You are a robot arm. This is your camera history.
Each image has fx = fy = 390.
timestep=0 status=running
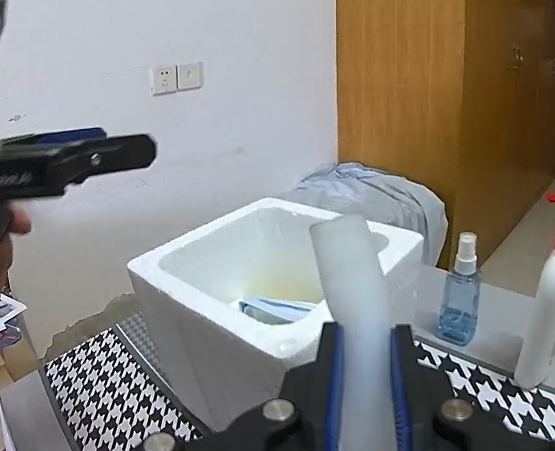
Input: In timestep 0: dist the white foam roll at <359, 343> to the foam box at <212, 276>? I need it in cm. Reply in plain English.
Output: My estimate is 25.6 cm.
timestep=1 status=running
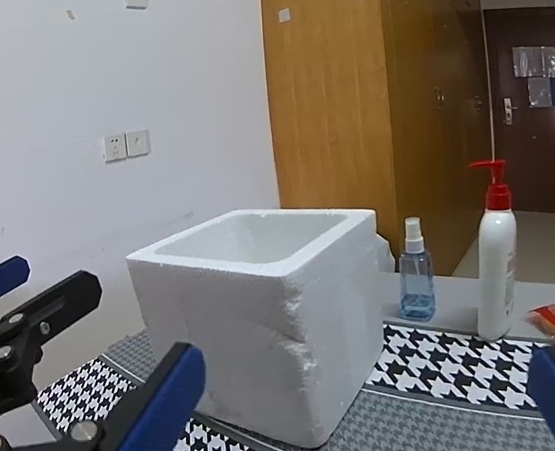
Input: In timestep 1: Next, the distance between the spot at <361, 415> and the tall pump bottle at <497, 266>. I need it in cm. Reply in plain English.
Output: That's roughly 20.4 cm.
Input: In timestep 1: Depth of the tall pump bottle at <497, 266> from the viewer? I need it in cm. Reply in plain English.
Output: It's roughly 35.5 cm from the lens.
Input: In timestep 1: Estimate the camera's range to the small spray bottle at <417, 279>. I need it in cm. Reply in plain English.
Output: Close to 45.2 cm.
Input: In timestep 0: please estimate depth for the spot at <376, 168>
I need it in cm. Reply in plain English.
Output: Around 162.7 cm.
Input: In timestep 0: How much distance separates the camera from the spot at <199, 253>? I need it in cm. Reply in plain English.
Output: About 33.9 cm.
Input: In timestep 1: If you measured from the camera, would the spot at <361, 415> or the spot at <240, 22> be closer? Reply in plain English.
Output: It looks like the spot at <361, 415> is nearer.
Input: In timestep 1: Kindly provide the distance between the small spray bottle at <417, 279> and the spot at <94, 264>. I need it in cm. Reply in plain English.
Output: roughly 105.1 cm
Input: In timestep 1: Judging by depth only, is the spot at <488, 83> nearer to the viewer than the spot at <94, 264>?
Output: no
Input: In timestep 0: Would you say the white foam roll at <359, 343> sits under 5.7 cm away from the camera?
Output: no
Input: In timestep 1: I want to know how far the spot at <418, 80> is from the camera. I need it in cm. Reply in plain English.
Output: 165.2 cm from the camera.
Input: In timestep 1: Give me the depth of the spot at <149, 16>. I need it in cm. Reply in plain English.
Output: Roughly 122.6 cm from the viewpoint.
